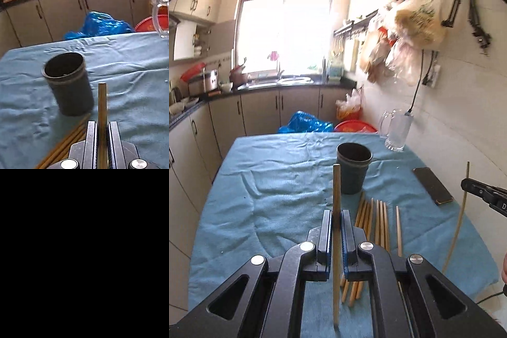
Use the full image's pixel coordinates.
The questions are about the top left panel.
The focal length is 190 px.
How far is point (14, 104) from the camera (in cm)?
43.1
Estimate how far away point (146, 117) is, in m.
0.332
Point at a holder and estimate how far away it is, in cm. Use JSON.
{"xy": [69, 88], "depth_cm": 32.4}
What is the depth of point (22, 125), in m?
0.370
